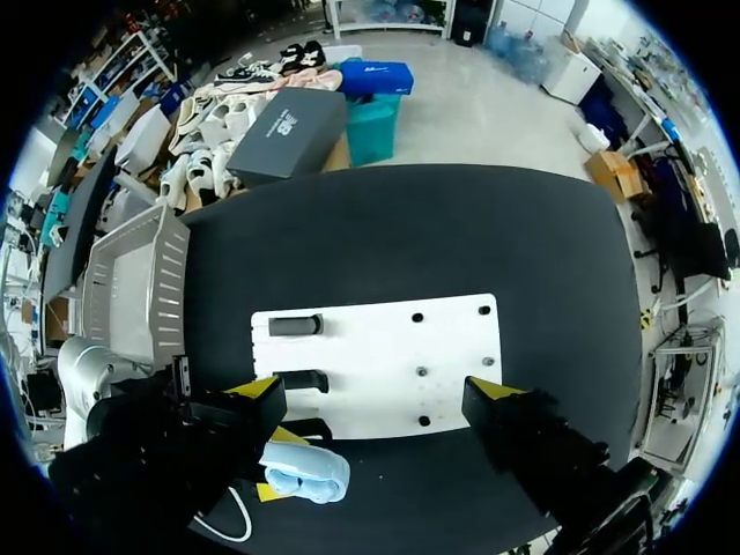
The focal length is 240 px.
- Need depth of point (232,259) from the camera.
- about 29.9 cm
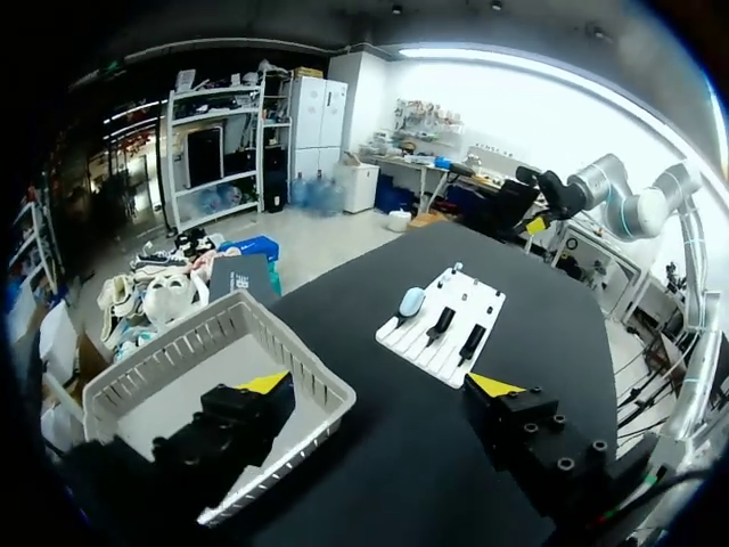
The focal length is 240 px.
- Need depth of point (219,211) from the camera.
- about 246.8 cm
